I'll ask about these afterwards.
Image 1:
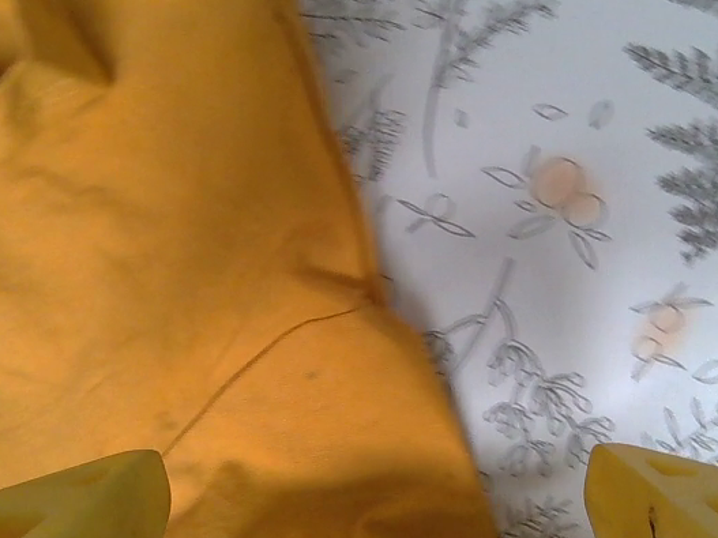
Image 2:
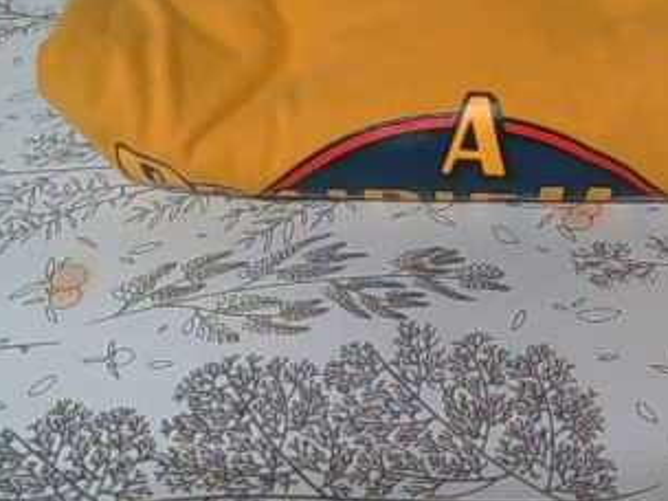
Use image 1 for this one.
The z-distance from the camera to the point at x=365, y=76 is 0.14 m.
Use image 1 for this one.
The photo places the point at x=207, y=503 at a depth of 0.16 m.
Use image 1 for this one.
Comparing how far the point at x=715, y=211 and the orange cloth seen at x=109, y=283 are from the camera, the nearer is the point at x=715, y=211.
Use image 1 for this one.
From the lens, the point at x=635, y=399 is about 0.13 m away.
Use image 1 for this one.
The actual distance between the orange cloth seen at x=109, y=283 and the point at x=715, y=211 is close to 0.17 m.
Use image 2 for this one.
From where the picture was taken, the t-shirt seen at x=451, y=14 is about 0.24 m away.
